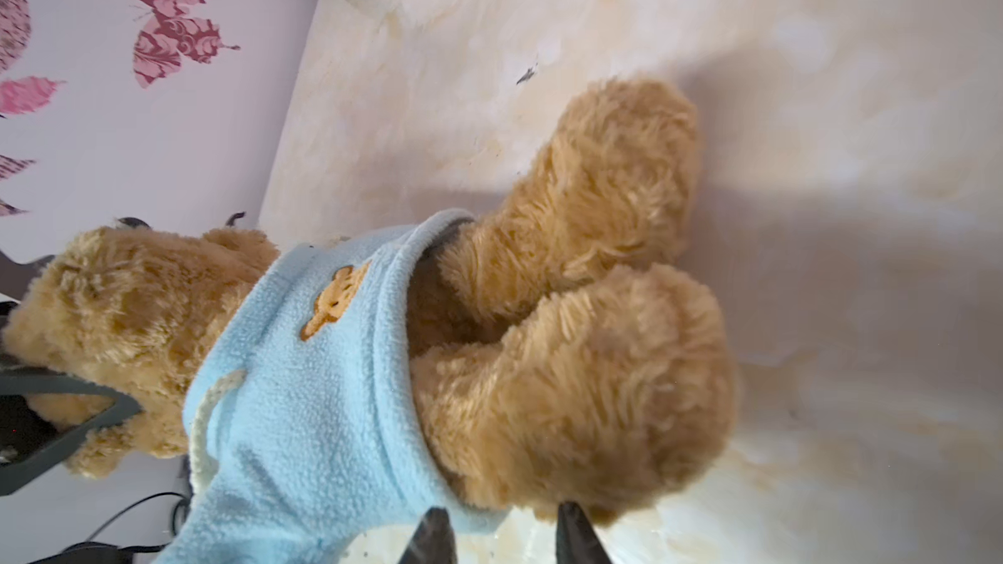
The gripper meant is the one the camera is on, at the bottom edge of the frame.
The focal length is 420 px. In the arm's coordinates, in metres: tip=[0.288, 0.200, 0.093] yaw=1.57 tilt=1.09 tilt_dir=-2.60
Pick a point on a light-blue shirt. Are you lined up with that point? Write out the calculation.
Light-blue shirt: pixel (327, 470)
Spot straight below the gripper: (545, 519)
Gap right in the image ≈ -0.051 m
Gap up in the image ≈ 0.012 m
Image right, in the arm's axes = (cos(yaw), sin(yaw)) = (cos(1.57), sin(1.57)) = (0.001, 1.000)
Image up, in the arm's axes = (-sin(yaw), cos(yaw)) = (-1.000, 0.001)
Move = gap right × image right + gap up × image up = -0.051 × (0.001, 1.000) + 0.012 × (-1.000, 0.001) = (-0.012, -0.051) m
Goal = tip + move = (0.288, 0.200) + (-0.012, -0.051) = (0.276, 0.149) m
Length of the move = √((-0.012)² + (-0.051)²) = 0.052 m
Lined up (within 0.02 m)? 0.052 ≥ 0.02, so no
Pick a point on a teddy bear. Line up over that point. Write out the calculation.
Teddy bear: pixel (565, 392)
Spot straight below the gripper: (545, 519)
Gap right in the image ≈ 0.015 m
Gap up in the image ≈ 0.027 m
Image right, in the arm's axes = (cos(yaw), sin(yaw)) = (cos(1.57), sin(1.57)) = (0.001, 1.000)
Image up, in the arm's axes = (-sin(yaw), cos(yaw)) = (-1.000, 0.001)
Move = gap right × image right + gap up × image up = 0.015 × (0.001, 1.000) + 0.027 × (-1.000, 0.001) = (-0.027, 0.015) m
Goal = tip + move = (0.288, 0.200) + (-0.027, 0.015) = (0.261, 0.215) m
Length of the move = √((-0.027)² + 0.015²) = 0.031 m
Already lined up (within 0.02 m)? 0.031 ≥ 0.02, so no
